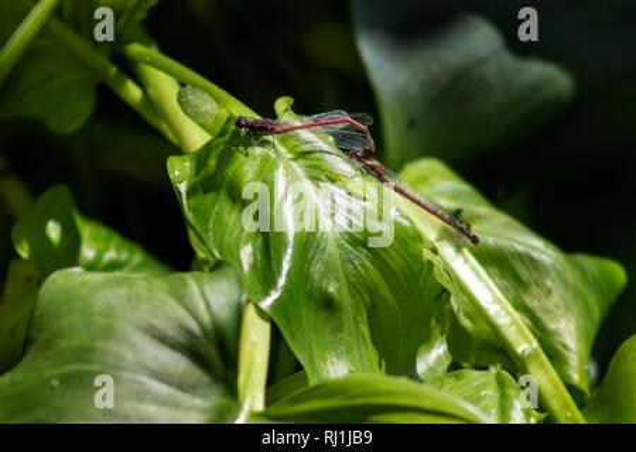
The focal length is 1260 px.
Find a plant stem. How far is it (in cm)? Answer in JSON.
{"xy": [512, 334], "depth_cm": 27.9}
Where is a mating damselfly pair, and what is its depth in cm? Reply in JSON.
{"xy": [356, 150], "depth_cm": 28.6}
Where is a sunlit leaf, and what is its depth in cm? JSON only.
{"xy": [315, 249], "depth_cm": 26.2}
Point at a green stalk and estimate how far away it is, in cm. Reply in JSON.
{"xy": [109, 75], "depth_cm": 30.2}
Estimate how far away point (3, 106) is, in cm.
32.2
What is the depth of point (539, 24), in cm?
38.3
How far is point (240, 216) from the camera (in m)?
0.263
